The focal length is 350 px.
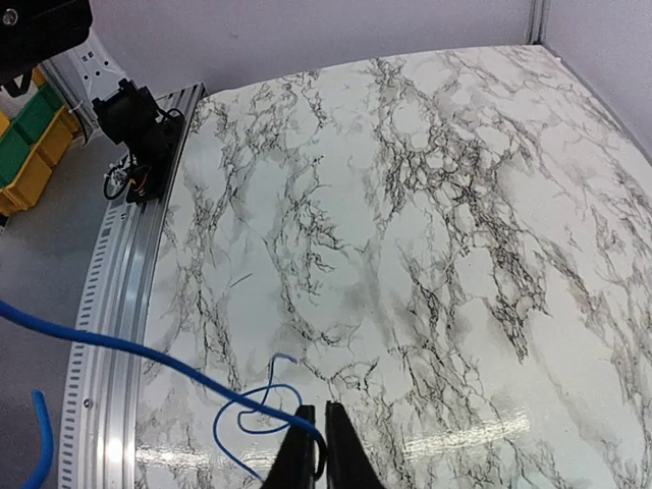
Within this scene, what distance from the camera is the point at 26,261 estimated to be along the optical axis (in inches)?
19.21

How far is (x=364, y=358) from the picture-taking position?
30.1 centimetres

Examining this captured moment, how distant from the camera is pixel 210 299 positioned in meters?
0.367

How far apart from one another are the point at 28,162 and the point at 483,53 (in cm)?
93.1

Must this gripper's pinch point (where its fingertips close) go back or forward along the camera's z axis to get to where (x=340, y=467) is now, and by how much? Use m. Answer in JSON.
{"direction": "back", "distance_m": 0.031}

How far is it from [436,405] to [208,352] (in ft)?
0.733

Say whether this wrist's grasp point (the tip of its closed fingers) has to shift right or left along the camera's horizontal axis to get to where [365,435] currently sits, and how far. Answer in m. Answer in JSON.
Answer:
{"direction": "right", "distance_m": 0.039}

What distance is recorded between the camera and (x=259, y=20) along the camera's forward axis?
0.565m

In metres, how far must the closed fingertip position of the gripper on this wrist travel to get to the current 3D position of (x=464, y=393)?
0.225

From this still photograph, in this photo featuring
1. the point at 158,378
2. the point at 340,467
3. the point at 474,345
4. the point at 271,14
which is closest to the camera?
the point at 340,467

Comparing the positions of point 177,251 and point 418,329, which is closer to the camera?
point 418,329

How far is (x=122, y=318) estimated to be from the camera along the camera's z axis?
0.378 meters

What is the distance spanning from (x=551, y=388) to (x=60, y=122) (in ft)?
3.272

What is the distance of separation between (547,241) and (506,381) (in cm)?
15.8

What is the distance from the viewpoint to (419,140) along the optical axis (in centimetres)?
43.7

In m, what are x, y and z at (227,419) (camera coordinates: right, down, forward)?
(-0.083, 0.165, 0.291)

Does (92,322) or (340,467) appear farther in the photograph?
(92,322)

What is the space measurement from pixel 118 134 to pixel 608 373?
2.152 feet

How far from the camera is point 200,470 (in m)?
0.266

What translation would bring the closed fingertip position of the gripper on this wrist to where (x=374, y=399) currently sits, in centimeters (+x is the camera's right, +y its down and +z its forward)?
(4.8, 8.4, 18.5)

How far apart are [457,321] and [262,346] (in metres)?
0.186

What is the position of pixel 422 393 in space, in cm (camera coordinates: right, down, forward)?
(8.9, 13.0, 27.3)

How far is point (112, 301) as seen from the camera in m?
0.395

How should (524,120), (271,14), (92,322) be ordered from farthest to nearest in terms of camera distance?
(271,14), (524,120), (92,322)

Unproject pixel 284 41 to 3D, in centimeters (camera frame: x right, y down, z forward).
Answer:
(-6.4, -38.9, 60.6)

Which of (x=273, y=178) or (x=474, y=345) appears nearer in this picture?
(x=474, y=345)

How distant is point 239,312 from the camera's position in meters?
0.351
